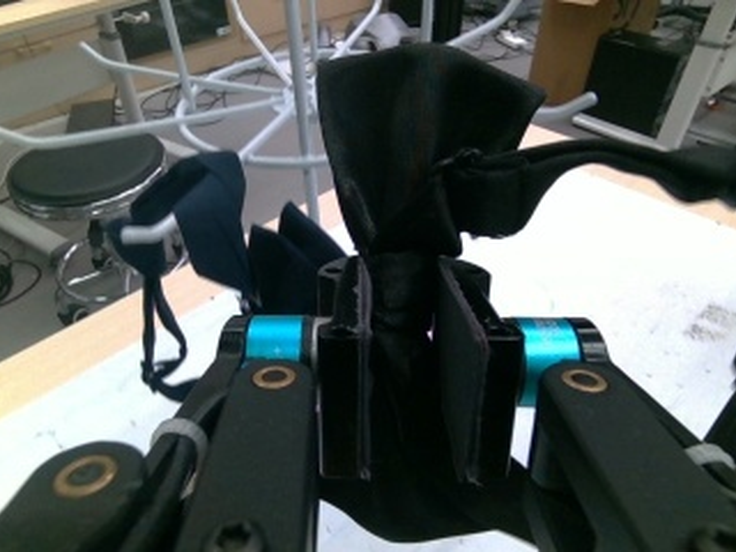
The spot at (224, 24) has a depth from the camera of 2544 millimetres.
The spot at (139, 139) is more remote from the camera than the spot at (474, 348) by 1017 millimetres.
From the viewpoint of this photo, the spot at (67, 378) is 365 millimetres away.
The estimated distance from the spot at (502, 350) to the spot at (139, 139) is 1190 millimetres.
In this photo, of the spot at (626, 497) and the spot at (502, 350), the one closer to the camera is the spot at (626, 497).
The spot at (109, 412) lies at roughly 322 millimetres from the camera.
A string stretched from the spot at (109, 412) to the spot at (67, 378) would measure 70 millimetres.
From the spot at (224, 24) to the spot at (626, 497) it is 2926 millimetres.
